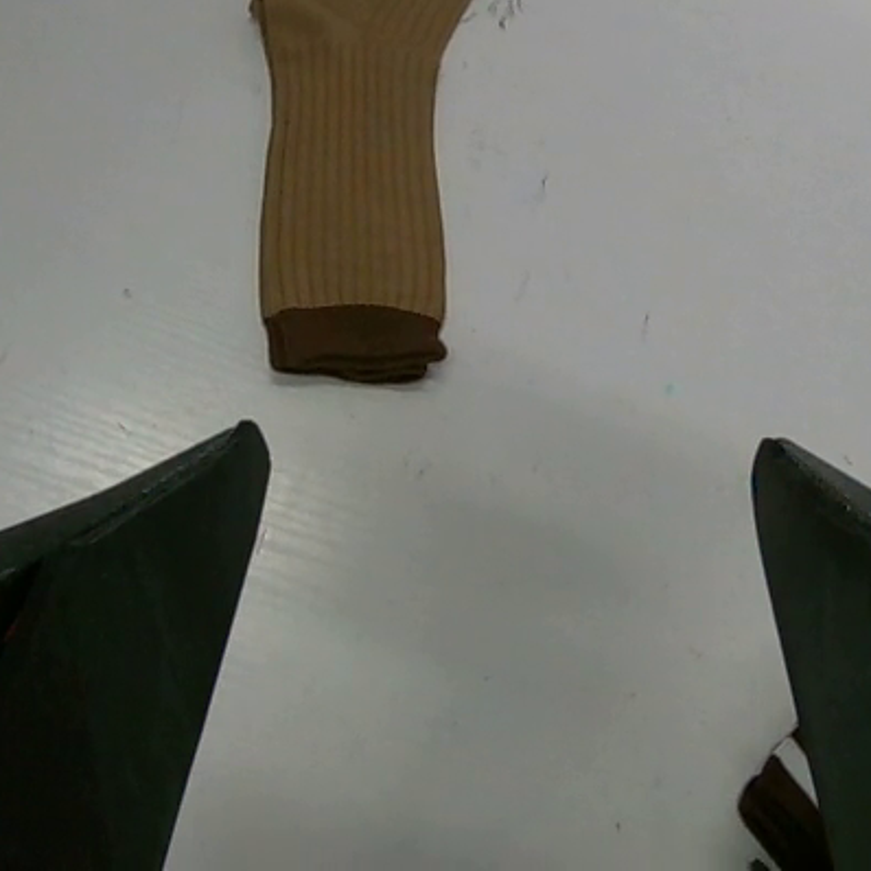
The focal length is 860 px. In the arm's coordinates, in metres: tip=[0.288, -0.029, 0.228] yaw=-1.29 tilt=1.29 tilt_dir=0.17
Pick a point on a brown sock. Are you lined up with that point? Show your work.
Brown sock: pixel (357, 27)
Going straight down, the gripper lands at: (338, 588)
Gap right in the picture ~ -0.020 m (measured in the arm's xy plane; from this camera angle, the point appears right of the landing spot)
Gap up in the picture ~ 0.257 m
Picture right, in the arm's axes = (cos(yaw), sin(yaw)) = (cos(-1.29), sin(-1.29)) = (0.277, -0.961)
Picture up, in the arm's axes = (-sin(yaw), cos(yaw)) = (0.961, 0.277)
Move = gap right * picture right + gap up * picture up = -0.020 * (0.277, -0.961) + 0.257 * (0.961, 0.277) = (0.241, 0.090) m
Goal = tip + move = (0.288, -0.029) + (0.241, 0.090) = (0.529, 0.061) m
Distance to move = sqrt(0.241**2 + 0.090**2) = 0.257 m
Lined up (within 0.02 m)? 0.257 >= 0.02, so no
